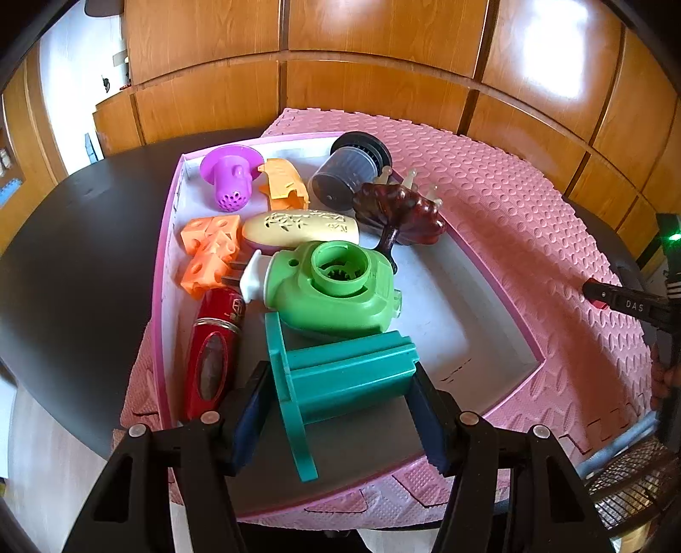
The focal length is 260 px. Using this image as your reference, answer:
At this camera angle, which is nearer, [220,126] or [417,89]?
[417,89]

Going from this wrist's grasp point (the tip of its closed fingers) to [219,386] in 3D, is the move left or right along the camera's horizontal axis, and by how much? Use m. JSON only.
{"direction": "left", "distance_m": 0.050}

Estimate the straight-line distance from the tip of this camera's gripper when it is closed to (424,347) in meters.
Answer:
0.051

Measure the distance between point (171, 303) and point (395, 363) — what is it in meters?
0.122

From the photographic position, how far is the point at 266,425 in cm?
11.0

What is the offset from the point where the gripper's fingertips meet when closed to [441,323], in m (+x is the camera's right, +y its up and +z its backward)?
(0.064, 0.018, -0.023)

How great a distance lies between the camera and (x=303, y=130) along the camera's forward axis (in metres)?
0.329

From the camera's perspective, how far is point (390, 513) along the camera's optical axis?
0.090 meters

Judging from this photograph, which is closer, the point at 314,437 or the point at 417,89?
the point at 314,437

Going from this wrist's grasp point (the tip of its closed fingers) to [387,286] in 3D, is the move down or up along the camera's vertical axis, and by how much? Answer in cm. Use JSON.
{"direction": "up", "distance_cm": 4.0}

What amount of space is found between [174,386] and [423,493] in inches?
5.09

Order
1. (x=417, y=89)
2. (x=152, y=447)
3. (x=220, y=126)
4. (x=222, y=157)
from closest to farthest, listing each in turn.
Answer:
(x=152, y=447)
(x=222, y=157)
(x=417, y=89)
(x=220, y=126)

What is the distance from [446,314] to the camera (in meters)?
0.158

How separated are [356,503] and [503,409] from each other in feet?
0.331

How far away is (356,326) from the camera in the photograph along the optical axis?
114mm

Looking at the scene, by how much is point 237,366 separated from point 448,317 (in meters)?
0.128

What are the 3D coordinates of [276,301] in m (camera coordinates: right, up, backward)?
(-0.029, -0.002, -0.119)

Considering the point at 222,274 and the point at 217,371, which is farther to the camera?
the point at 222,274

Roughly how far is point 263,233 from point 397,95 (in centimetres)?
46.2

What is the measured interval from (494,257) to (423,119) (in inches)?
15.67

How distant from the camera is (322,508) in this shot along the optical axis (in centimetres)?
9.0

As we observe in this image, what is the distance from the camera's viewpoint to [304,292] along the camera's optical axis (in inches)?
4.45

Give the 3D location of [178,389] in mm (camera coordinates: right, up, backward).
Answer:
(-75, -44, -101)

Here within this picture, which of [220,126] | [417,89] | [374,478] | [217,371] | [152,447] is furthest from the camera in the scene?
[220,126]

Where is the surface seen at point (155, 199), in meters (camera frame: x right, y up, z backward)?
(-0.239, 0.128, -0.262)

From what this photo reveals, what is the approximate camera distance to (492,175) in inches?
12.86

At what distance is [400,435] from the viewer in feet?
0.366
